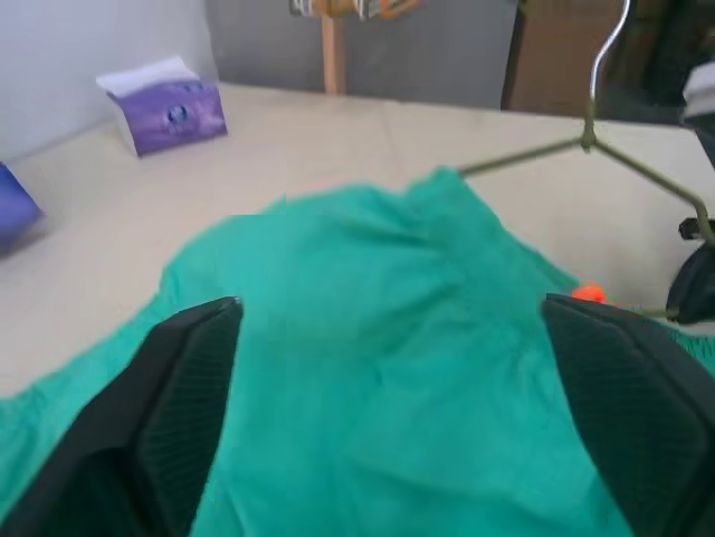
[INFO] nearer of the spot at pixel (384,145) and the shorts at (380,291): The shorts at (380,291)
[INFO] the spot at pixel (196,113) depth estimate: 56.1 centimeters
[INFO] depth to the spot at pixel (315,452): 20.4 centimeters
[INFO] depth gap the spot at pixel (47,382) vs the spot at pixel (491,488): 7.2 centimeters
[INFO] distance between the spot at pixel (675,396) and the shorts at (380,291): 20.2 centimeters
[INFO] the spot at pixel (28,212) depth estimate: 37.0 centimeters
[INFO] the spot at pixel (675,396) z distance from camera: 6.2 centimeters
